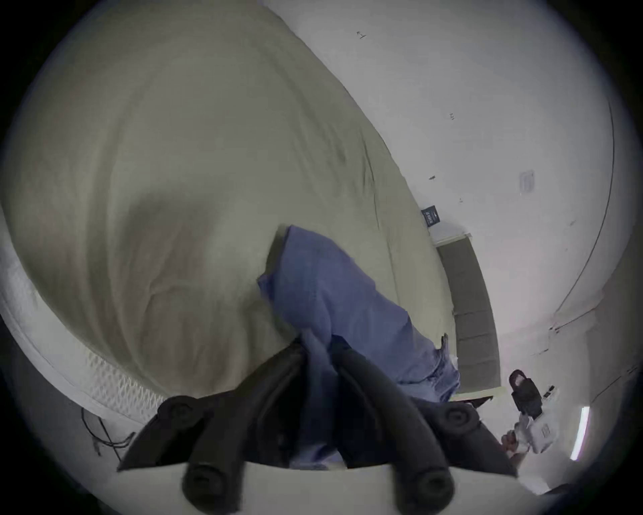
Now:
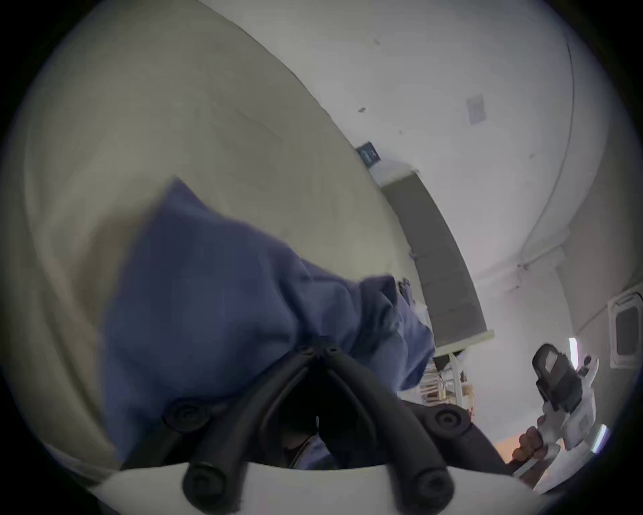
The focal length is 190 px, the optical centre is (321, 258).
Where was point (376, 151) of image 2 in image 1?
[438, 213]
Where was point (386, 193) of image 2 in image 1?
[440, 251]
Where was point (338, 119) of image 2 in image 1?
[411, 183]
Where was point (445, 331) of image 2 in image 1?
[467, 382]
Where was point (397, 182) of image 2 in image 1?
[451, 243]
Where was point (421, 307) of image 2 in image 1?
[453, 357]
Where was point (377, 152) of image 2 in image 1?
[438, 214]
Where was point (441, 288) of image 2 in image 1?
[471, 344]
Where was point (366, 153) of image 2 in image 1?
[429, 215]
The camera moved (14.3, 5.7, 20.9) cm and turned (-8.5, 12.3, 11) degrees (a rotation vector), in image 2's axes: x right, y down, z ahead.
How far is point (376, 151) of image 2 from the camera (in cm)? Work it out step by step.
Match in image 1: (438, 213)
Lens distortion: too large to triangulate
Estimated depth ≈ 111.5 cm
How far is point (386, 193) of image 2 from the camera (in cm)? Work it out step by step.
Match in image 1: (440, 251)
Lens distortion: too large to triangulate
Estimated depth ≈ 123.7 cm
